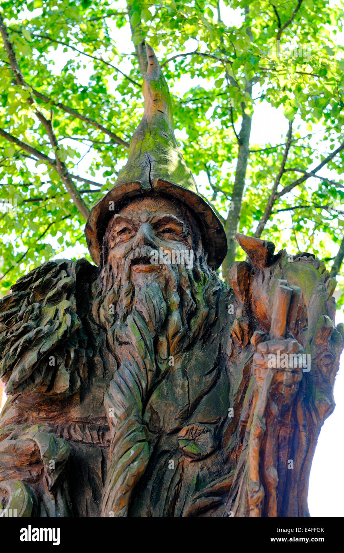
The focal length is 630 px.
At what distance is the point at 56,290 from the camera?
13.1 ft

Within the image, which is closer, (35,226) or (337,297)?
(35,226)

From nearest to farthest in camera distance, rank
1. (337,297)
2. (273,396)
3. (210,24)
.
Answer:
(273,396) < (210,24) < (337,297)

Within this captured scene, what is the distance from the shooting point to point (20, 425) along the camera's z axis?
3521mm

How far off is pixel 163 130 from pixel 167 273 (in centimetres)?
149

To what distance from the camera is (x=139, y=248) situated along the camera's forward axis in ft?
13.1

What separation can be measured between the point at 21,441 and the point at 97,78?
6.93 metres

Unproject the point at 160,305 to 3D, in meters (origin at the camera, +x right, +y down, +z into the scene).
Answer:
(-0.07, 0.17, 3.74)

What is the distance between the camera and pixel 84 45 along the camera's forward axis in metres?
8.40

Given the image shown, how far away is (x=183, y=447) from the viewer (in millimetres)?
3326

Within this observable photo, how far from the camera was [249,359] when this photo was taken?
11.3ft

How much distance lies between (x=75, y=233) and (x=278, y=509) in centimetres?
678

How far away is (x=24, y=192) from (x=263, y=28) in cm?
421

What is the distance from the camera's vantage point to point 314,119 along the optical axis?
730 centimetres

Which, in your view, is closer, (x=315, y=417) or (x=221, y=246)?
(x=315, y=417)

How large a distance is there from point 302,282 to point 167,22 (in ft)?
17.1

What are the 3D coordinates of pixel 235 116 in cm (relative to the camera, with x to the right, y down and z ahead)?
(88, -221, 872)

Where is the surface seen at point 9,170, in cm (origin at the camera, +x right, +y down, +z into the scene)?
(-208, -135, 805)

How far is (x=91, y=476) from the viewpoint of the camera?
3.35m

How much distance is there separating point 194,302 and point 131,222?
0.74 meters

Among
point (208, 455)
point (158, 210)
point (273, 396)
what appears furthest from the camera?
point (158, 210)

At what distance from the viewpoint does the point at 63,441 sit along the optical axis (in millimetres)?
3326

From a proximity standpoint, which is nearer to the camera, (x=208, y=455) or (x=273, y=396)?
(x=273, y=396)
